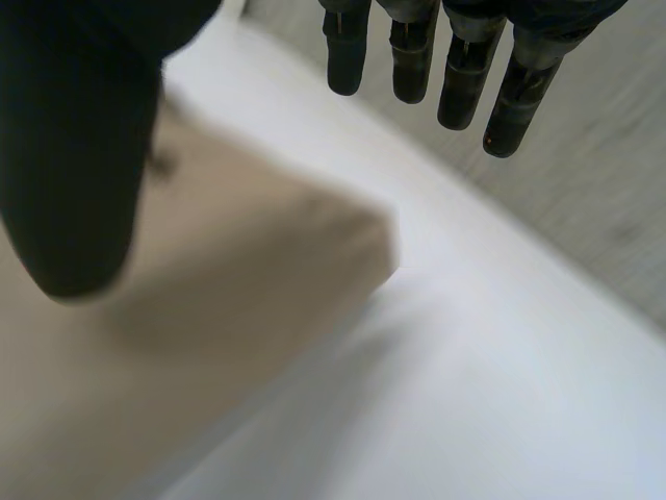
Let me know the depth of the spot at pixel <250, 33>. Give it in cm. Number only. 75.8
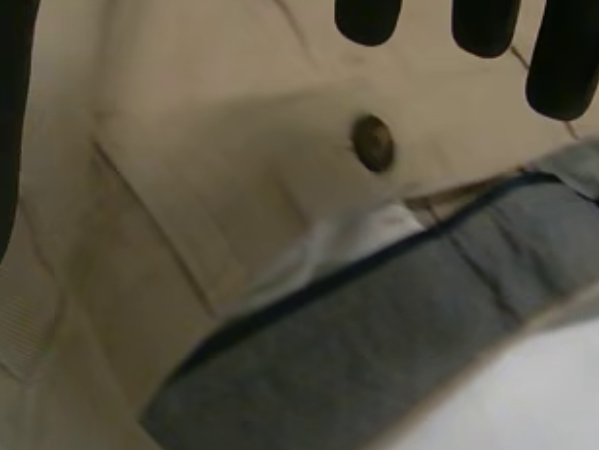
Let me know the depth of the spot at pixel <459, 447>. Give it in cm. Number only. 21.4
